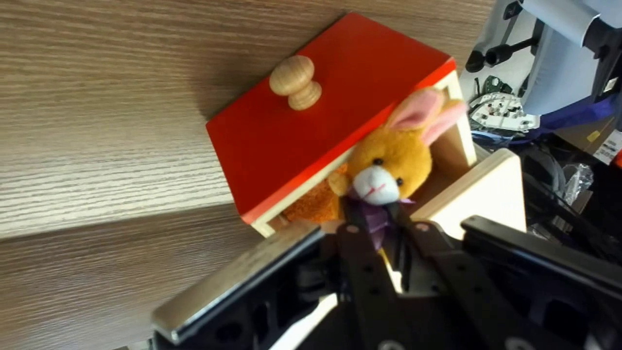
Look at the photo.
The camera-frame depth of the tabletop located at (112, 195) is 9.2 in.
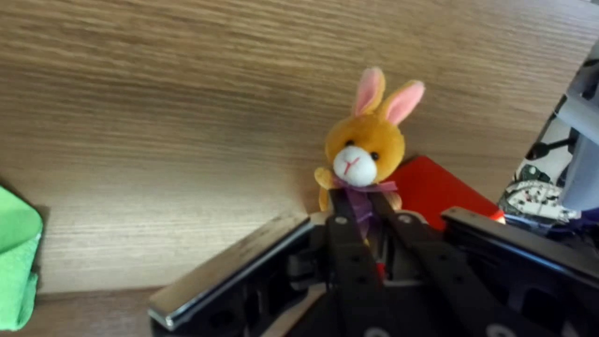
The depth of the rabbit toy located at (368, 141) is 6.0 in.
